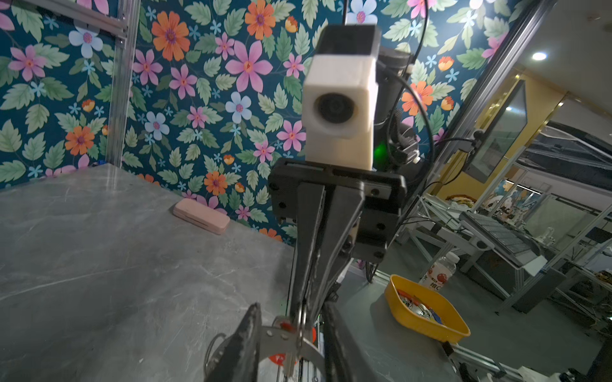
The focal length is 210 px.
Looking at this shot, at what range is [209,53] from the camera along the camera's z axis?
25.58 inches

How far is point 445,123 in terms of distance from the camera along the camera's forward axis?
0.65 metres

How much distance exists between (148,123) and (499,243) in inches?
41.53

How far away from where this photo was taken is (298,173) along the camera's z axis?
0.538 feet

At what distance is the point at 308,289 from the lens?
0.12 m

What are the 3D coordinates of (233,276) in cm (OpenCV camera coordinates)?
(-15.8, 20.2, 55.9)

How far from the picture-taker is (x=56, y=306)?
35.6cm

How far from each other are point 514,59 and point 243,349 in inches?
33.82

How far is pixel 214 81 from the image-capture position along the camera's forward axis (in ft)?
2.22

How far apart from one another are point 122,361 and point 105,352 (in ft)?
0.10

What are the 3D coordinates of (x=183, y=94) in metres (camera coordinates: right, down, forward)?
(-0.359, -0.303, 0.697)

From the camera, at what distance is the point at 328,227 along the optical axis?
135mm

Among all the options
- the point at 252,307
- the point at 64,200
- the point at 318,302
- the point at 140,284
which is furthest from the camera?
the point at 64,200

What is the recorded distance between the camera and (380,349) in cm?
55.0

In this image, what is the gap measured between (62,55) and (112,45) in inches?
5.65

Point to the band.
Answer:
(281,337)

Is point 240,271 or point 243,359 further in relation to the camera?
point 240,271

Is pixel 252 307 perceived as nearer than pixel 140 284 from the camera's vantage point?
Yes
